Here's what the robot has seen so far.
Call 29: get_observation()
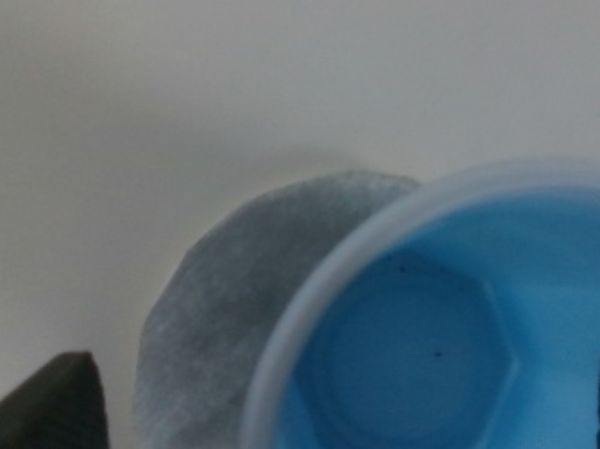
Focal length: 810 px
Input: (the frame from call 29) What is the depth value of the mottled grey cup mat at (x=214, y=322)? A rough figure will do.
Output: 18cm
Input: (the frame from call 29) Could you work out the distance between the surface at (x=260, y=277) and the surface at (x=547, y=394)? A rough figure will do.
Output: 7cm
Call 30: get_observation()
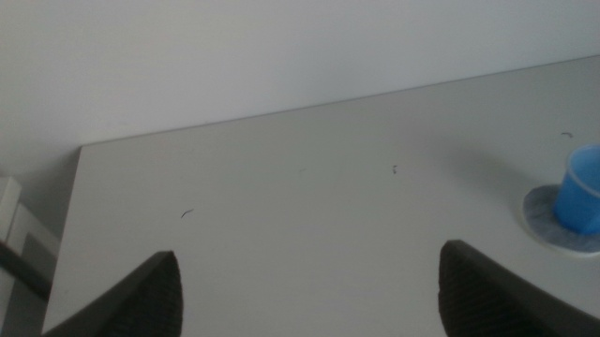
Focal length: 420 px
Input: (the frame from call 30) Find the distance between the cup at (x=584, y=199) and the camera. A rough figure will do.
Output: 41cm
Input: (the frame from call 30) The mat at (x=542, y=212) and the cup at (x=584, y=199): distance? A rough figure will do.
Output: 6cm
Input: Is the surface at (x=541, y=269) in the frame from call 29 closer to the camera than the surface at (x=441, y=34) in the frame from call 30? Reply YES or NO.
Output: YES
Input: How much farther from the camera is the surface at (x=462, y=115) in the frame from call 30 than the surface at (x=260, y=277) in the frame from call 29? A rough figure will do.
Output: 41cm
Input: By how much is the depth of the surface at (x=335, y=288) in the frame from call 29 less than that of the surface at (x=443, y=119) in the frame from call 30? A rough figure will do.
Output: 40cm
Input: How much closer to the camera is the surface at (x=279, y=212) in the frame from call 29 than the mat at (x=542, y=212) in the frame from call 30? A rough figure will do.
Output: 29cm
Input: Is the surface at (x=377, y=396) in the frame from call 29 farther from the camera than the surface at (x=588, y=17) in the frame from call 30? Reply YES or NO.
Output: NO
